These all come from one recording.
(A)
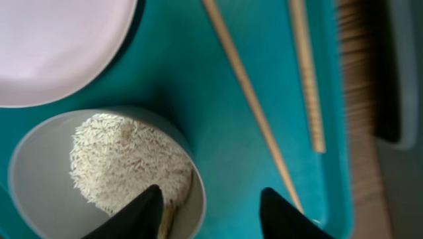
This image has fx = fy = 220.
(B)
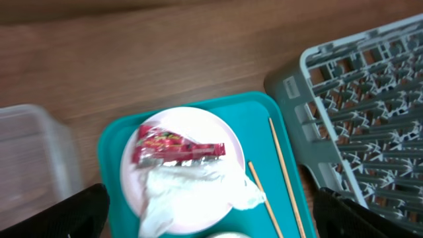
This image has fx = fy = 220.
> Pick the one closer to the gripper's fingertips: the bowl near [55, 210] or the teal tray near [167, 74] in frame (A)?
The teal tray
